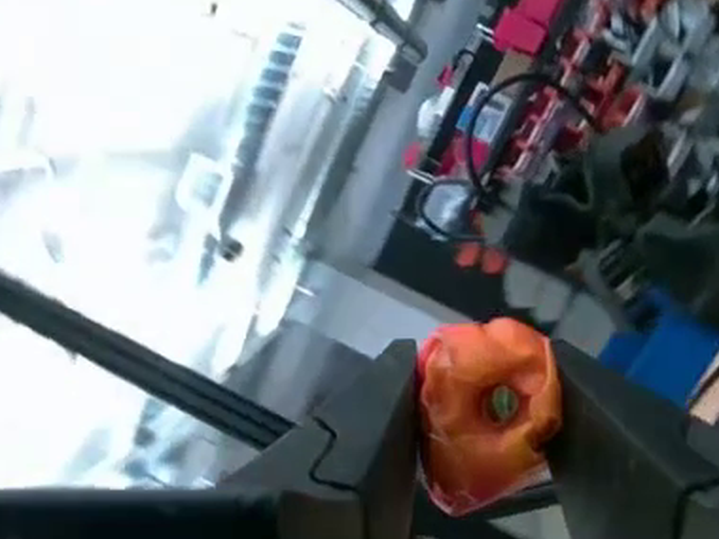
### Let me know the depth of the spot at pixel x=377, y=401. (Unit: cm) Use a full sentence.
The depth of the spot at pixel x=377, y=401 is 7.8 centimetres.

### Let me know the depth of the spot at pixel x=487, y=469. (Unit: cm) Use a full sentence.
The depth of the spot at pixel x=487, y=469 is 8.8 centimetres.

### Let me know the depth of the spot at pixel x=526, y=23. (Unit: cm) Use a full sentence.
The depth of the spot at pixel x=526, y=23 is 191.3 centimetres.

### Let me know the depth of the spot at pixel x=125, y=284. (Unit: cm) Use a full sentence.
The depth of the spot at pixel x=125, y=284 is 367.0 centimetres.

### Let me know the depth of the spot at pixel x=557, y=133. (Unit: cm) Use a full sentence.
The depth of the spot at pixel x=557, y=133 is 201.1 centimetres.

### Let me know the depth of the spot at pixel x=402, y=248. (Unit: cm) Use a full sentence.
The depth of the spot at pixel x=402, y=248 is 453.3 centimetres.

